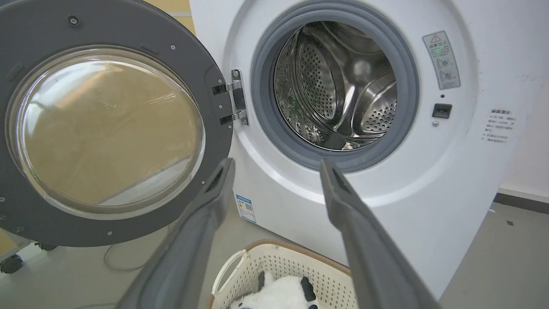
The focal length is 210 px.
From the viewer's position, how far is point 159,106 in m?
0.386

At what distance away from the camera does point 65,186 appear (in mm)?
333

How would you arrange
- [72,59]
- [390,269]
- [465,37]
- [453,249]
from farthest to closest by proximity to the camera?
[453,249], [72,59], [465,37], [390,269]

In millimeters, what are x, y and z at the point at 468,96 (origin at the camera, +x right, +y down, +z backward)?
(275, -80, -284)

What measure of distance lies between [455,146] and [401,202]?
139 mm

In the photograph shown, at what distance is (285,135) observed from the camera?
0.553 metres

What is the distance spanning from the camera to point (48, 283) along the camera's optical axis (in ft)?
2.094

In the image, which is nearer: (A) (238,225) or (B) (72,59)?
(B) (72,59)

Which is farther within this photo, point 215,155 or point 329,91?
point 329,91

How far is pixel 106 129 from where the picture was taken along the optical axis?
35.0 cm

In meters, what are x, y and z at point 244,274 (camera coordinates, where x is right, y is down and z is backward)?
(-0.074, 0.305, -0.521)

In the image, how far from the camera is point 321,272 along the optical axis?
48.8 cm

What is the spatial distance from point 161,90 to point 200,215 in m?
0.378

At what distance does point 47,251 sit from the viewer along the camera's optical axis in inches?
30.03

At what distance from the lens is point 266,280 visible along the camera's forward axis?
54.8cm

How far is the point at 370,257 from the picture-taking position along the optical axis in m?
0.063

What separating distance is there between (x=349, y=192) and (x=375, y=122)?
2.438 feet

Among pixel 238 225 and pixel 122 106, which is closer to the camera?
pixel 122 106

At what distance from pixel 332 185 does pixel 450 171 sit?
35.3cm

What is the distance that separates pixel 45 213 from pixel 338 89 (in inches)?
32.64

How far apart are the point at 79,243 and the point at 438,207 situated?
67.7cm

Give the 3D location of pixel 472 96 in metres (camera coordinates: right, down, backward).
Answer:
(0.276, -0.079, -0.280)

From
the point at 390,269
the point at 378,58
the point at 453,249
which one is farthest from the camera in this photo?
the point at 378,58
